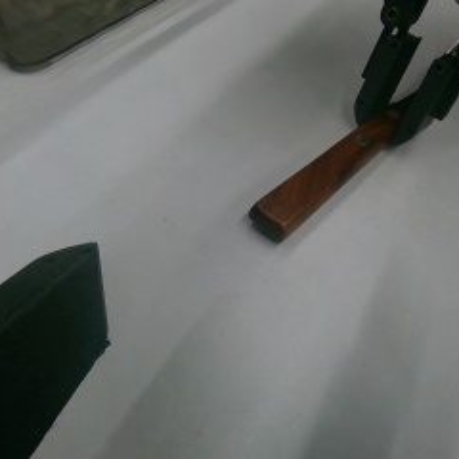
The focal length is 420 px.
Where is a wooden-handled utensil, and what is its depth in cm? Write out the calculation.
Location: (320, 176)
Edges: (316, 159), (339, 187)
Size in pixels = √((339 - 316)² + (187 - 159)²) = 36 px
Real size ≈ 1.5 cm
Depth = focal length × real size / size in pixels = 420 × 1.5 / 36 = 17.5 cm
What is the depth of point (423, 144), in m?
0.195
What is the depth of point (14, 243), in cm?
13.5
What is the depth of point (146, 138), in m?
0.173
